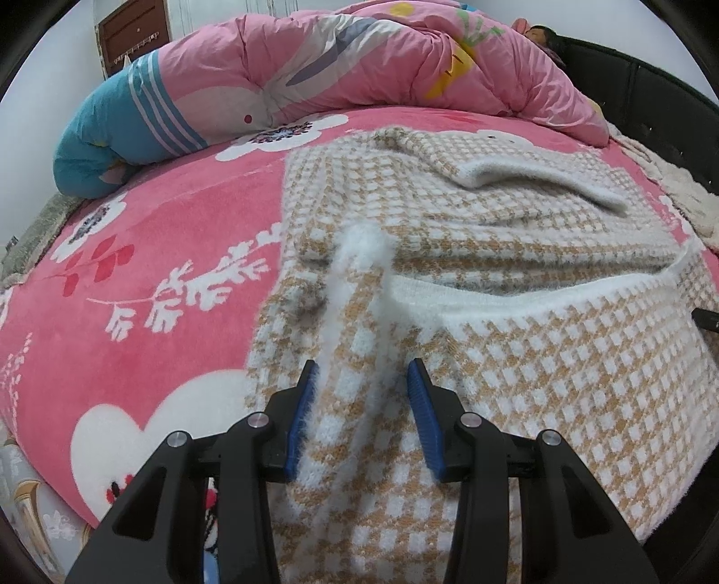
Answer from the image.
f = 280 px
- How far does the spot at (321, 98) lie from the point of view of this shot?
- 45.7 cm
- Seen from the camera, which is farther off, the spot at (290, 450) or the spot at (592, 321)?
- The spot at (592, 321)
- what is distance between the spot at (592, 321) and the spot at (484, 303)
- 6.4 cm
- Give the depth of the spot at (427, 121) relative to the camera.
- 39.6 cm
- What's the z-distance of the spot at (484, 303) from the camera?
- 12.8 cm
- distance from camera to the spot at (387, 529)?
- 7.7 cm
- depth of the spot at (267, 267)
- 18.1 cm
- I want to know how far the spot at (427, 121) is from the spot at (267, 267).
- 40.4 cm
